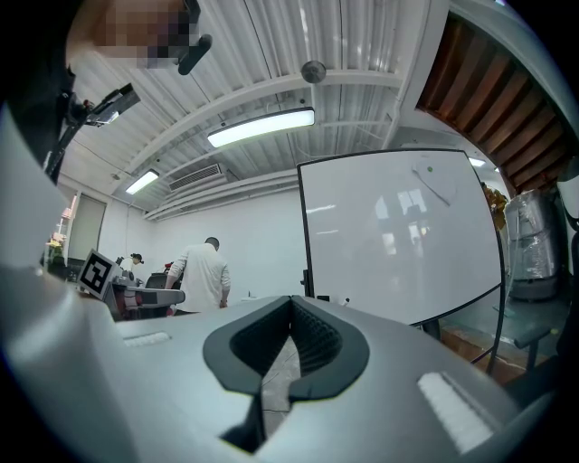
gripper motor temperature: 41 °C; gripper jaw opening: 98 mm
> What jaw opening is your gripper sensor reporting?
98 mm
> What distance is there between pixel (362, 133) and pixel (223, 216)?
296 cm
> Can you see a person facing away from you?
Yes, a person in a light-coloured top has their back to me.
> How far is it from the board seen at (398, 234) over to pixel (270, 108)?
179 cm
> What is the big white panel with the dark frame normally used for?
It is normally used for writing and drawing on with dry-erase markers.
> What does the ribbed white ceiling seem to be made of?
It seems to be made of corrugated metal sheeting.
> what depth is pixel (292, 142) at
185 cm
